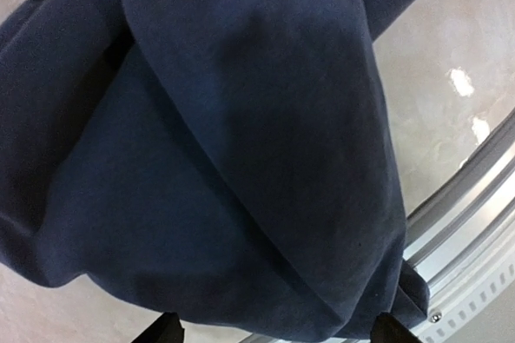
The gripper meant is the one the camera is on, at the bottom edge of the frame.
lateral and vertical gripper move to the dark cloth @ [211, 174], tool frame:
Left by 2 centimeters and up by 5 centimeters.
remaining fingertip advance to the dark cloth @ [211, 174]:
2 centimeters.
